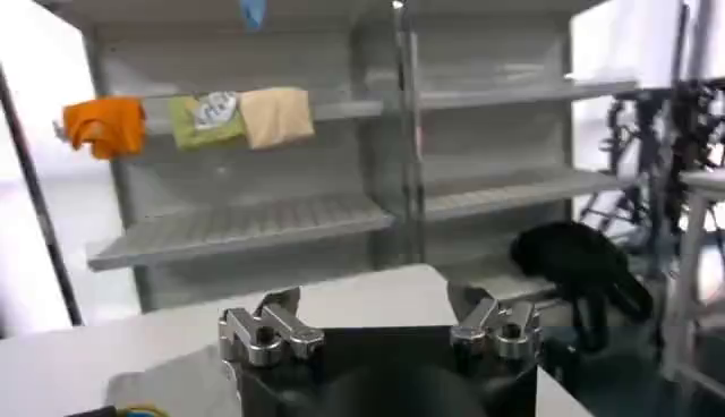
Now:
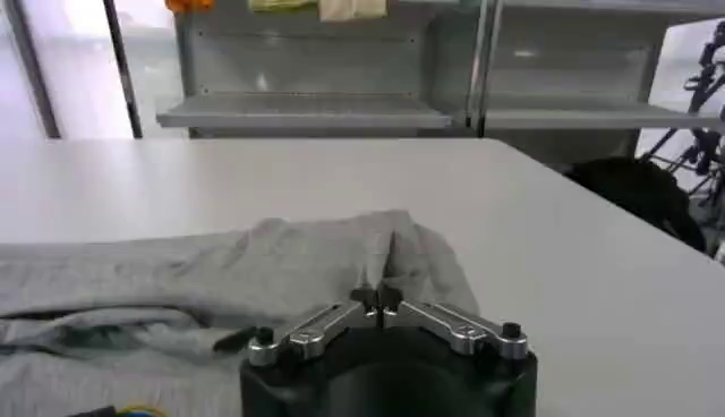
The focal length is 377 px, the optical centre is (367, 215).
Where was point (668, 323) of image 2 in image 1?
out of view
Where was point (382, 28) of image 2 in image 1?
[316, 136]
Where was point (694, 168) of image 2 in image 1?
[628, 218]
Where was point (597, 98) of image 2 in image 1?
[527, 168]
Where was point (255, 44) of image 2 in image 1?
[193, 166]
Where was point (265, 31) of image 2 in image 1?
[200, 158]
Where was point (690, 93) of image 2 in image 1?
[606, 154]
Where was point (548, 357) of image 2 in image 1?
out of view
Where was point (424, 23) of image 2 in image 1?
[355, 126]
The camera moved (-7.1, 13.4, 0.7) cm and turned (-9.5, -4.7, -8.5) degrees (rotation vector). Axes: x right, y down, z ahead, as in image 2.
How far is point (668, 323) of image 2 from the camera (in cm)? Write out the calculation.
Same point in image 1: out of view, so can't triangulate
Depth by eye ≈ 23.9 cm
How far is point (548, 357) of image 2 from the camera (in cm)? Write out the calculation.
Same point in image 1: out of view, so can't triangulate
Depth by eye ≈ 21.1 cm
